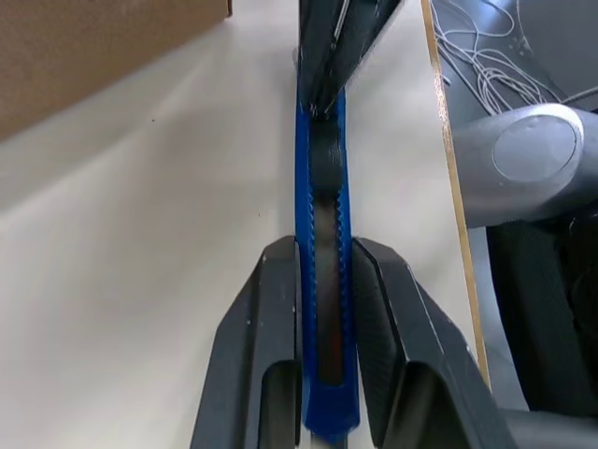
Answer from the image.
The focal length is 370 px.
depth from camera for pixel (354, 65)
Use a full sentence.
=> The range from the camera to pixel (354, 65) is 10.2 cm.
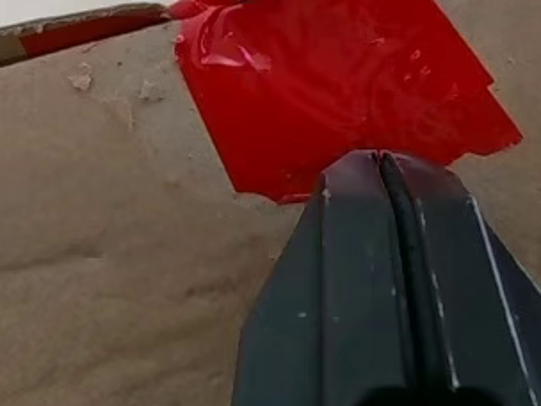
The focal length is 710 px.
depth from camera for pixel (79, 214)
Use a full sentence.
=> The range from the camera to pixel (79, 214) is 10.2 cm.
